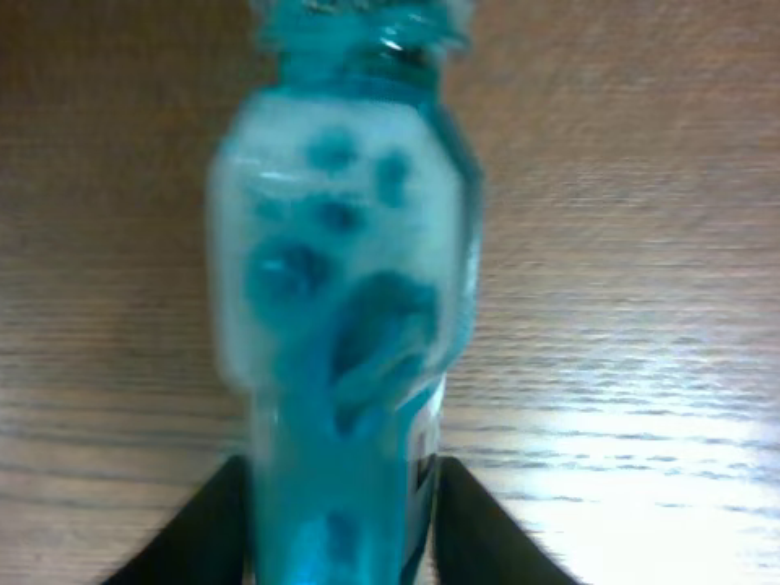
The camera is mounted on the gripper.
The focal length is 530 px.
**Question:** From the camera, how far is the bottle @ [345, 220]?
**Answer:** 7.6 cm.

**Question:** Where do I need to move, side to side and up and down, to be pointing at the bottle @ [345, 220]?
**Answer:** 0.1 cm right / 4.9 cm up.

